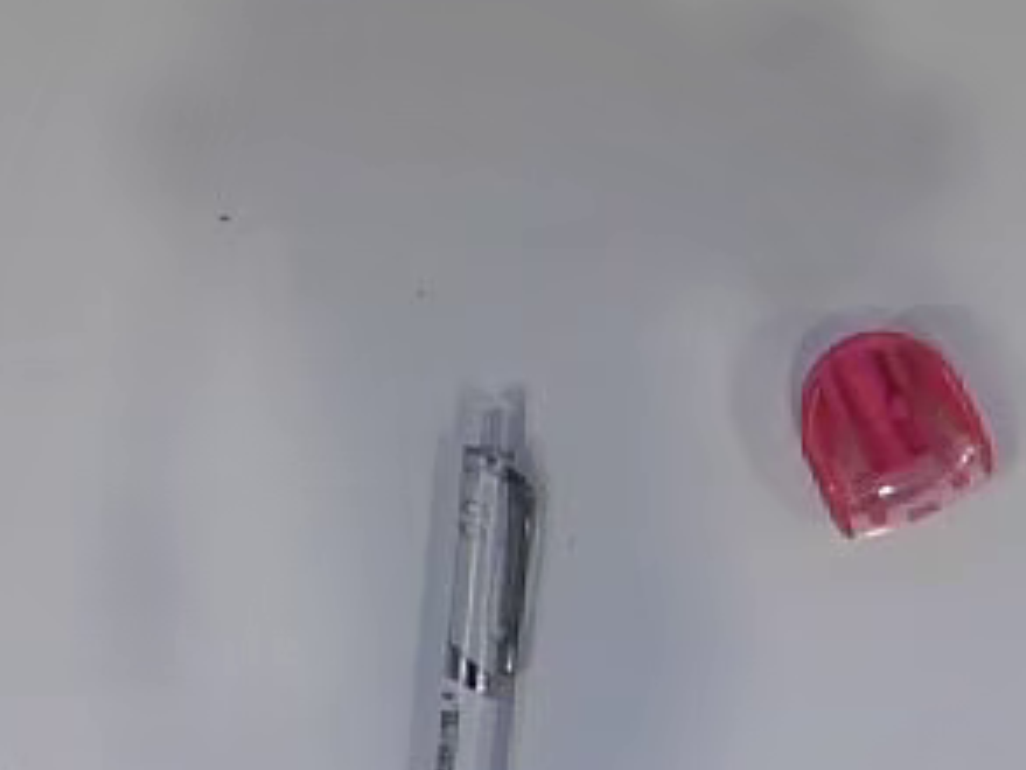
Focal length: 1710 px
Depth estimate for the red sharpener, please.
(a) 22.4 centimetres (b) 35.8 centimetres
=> b
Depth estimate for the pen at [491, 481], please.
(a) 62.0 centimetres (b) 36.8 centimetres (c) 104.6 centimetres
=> b
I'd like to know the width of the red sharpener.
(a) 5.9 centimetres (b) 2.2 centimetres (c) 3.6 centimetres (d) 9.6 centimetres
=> c
